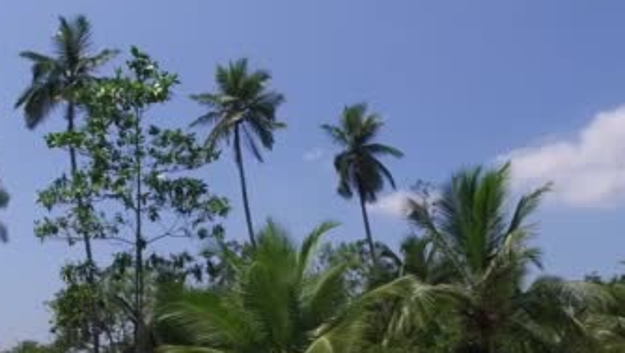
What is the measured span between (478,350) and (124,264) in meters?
6.92

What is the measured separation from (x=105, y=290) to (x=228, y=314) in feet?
19.6

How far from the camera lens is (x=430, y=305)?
16141mm

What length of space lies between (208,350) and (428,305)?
4.28m

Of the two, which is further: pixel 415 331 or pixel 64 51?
pixel 64 51

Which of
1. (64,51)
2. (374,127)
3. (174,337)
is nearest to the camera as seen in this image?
(174,337)

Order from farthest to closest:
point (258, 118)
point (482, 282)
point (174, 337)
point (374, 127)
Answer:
1. point (374, 127)
2. point (258, 118)
3. point (174, 337)
4. point (482, 282)

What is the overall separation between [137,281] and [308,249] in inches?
175

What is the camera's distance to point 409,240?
2576 centimetres

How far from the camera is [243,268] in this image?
48.4 ft

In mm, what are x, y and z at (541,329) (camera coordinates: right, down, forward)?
(4045, 2723, 16618)

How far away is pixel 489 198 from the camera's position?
16.9 meters

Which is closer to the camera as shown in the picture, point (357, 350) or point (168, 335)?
point (357, 350)

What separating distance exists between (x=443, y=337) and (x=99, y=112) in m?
7.90

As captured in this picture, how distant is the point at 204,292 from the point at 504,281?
5505 millimetres

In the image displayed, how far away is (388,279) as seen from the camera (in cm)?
2301

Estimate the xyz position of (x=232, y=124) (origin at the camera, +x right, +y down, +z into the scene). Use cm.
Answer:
(-293, -191, 3323)

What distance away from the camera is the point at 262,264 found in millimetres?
14066

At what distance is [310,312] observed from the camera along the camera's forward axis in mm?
14243

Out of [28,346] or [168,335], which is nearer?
[168,335]

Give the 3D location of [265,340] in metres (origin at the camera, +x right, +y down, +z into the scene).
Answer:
(-0.72, 2.54, 14.02)

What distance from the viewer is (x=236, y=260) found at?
15.4 meters

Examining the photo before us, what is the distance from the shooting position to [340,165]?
40361mm
